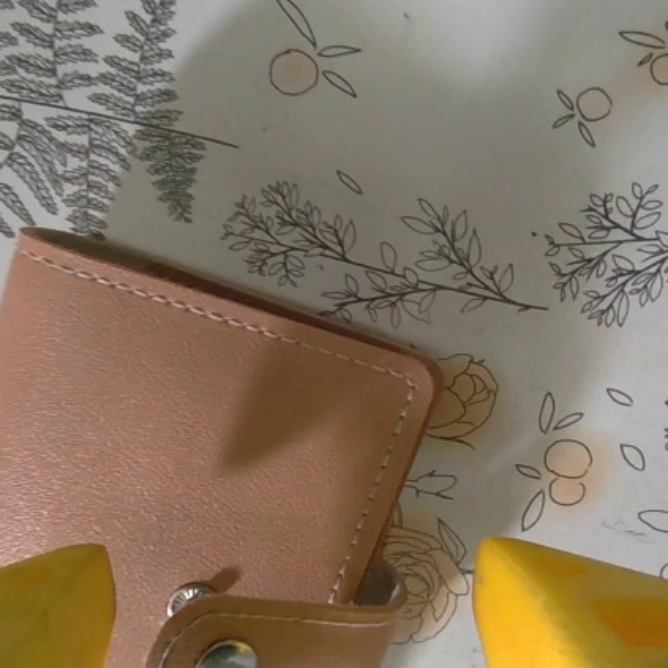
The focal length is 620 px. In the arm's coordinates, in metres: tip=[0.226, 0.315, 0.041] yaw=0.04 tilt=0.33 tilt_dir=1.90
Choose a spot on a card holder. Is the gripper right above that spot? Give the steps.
Card holder: at (176, 419)
Going straight down, the gripper lands at: (299, 547)
Gap right in the picture ≈ -0.019 m
Gap up in the picture ≈ 0.023 m
Picture right, in the arm's axes = (cos(yaw), sin(yaw)) = (cos(0.04), sin(0.04)) = (0.999, 0.040)
Picture up, in the arm's axes = (-sin(yaw), cos(yaw)) = (-0.040, 0.999)
Move = gap right * picture right + gap up * picture up = -0.019 * (0.999, 0.040) + 0.023 * (-0.040, 0.999) = (-0.020, 0.022) m
Target = tip + move = (0.226, 0.315) + (-0.020, 0.022) = (0.206, 0.337) m
Length of the move = sqrt((-0.020)^2 + 0.022^2) = 0.030 m
Lined up (within 0.02 m)? 0.030 >= 0.02, so no
